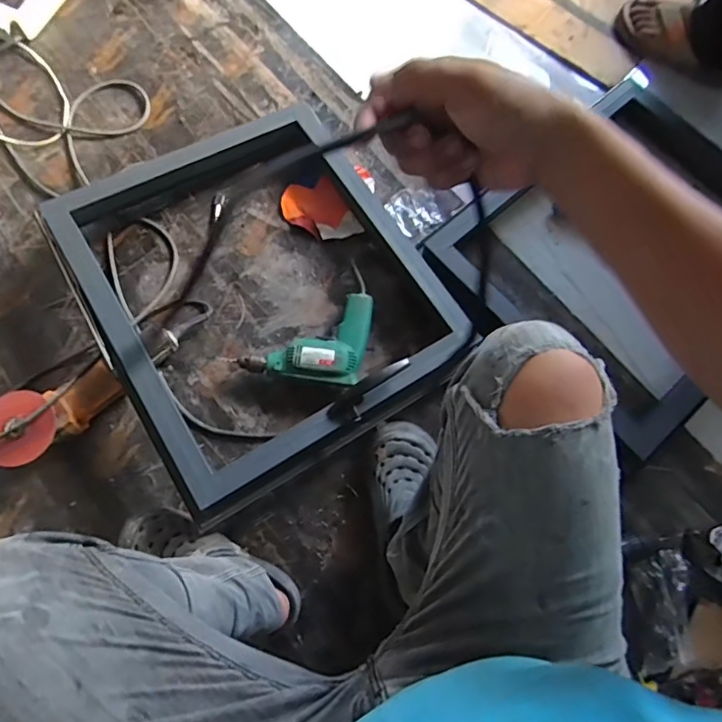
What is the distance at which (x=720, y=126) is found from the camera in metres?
1.077

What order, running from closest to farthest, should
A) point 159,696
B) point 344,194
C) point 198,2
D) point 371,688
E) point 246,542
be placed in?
1. point 159,696
2. point 371,688
3. point 246,542
4. point 344,194
5. point 198,2

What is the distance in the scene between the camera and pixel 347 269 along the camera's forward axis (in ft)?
2.923

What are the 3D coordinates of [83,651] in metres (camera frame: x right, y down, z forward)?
(-0.186, 0.195, 0.350)

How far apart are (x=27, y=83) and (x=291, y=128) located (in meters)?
0.524

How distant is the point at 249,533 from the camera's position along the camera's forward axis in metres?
0.786

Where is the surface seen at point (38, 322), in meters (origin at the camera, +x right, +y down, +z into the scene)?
(-0.544, -0.065, 0.878)

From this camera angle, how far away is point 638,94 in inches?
38.25

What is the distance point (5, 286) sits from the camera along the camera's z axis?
2.908 ft

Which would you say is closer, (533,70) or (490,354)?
(490,354)

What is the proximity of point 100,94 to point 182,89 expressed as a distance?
15.3 centimetres

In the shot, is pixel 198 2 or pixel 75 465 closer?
pixel 75 465

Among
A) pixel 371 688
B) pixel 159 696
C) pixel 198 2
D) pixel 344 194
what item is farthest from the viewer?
pixel 198 2

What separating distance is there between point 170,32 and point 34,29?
0.257 meters

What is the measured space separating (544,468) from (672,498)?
0.531 meters

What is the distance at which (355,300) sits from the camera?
0.848 metres

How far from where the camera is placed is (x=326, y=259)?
91.0cm

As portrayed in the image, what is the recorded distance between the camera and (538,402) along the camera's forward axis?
41.0cm

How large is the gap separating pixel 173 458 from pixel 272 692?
14.06 inches

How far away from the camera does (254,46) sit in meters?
1.039

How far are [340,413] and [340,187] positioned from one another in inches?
15.93

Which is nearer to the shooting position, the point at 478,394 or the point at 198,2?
the point at 478,394

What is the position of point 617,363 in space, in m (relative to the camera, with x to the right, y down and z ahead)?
(0.431, 0.004, 0.876)
